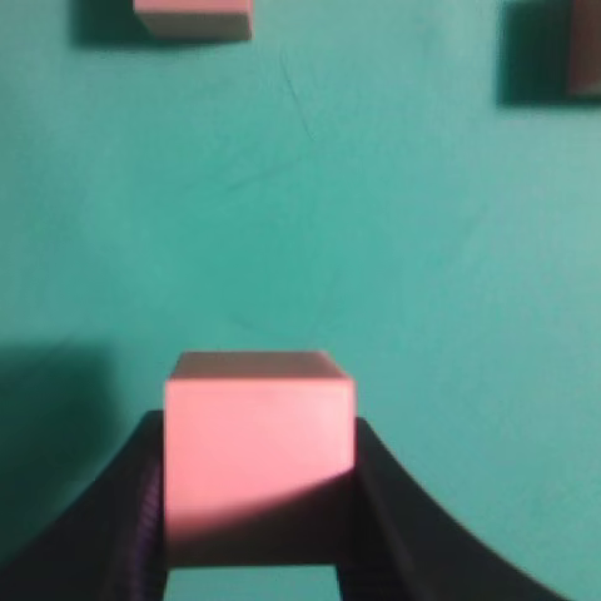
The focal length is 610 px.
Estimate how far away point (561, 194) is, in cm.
19.3
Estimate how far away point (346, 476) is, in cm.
9.7
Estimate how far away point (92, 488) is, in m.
0.088
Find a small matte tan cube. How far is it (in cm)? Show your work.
Position in the image: (170, 19)
Edges: (142, 20), (251, 20)
Apparent size = 251 - 142 = 109 px
Real size ≈ 2.9 cm
Distance = focal length · real size / apparent size = 610 · 2.9 / 109 = 16.2 cm
